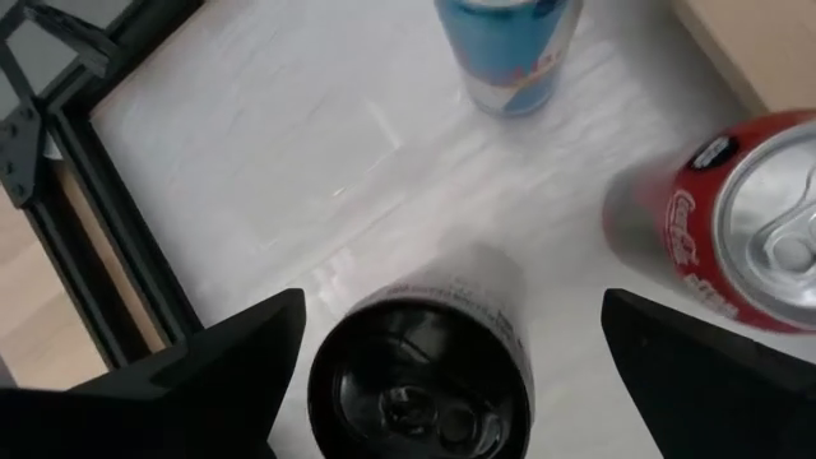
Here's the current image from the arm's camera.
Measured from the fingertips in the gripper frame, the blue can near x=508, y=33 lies 0.02 metres right, 0.07 metres up and 0.04 metres forward.
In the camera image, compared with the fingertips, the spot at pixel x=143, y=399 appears lower.
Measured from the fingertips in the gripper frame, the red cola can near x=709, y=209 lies 0.07 metres right, 0.02 metres up and 0.01 metres forward.
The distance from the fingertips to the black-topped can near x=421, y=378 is 0.02 metres.
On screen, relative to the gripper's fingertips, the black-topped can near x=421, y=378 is lower.
